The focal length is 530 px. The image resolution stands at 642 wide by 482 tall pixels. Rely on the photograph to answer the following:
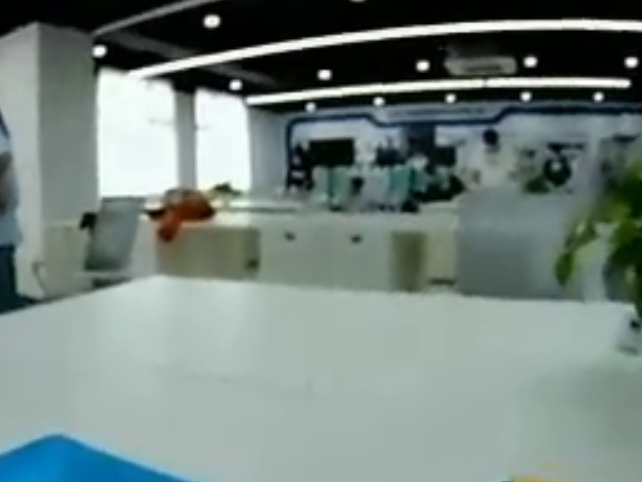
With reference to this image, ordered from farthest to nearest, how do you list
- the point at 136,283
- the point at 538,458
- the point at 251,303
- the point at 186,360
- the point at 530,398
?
the point at 136,283 → the point at 251,303 → the point at 186,360 → the point at 530,398 → the point at 538,458

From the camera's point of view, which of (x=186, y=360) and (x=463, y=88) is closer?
(x=186, y=360)

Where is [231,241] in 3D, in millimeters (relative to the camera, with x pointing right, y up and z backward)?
(-544, -1, -3170)

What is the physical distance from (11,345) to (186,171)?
4488 millimetres

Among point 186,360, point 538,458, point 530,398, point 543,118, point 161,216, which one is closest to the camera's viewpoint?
point 538,458

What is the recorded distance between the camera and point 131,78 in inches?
186.73

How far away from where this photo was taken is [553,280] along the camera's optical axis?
163.7 cm

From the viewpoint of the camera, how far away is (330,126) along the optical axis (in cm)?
534.5

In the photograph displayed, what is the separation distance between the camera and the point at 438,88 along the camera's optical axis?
5.25 m

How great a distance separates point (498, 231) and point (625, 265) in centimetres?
121.7

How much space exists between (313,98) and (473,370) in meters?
4.90

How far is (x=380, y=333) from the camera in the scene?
855mm

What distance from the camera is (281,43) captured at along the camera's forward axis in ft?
15.91

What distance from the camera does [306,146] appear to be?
5.32 metres

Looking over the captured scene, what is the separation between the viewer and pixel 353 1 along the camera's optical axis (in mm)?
4353

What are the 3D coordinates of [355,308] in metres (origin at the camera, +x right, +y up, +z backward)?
(0.070, -0.130, -1.026)

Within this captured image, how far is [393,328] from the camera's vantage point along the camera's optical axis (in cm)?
88.1

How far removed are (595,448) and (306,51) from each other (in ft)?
17.10

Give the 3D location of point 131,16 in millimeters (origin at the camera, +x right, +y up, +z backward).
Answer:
(-1518, 1908, -3935)

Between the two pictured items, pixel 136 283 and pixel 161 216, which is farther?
pixel 161 216

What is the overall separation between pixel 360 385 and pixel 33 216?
12.375ft

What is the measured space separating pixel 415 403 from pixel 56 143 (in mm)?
3981

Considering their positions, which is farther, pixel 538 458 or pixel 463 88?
pixel 463 88
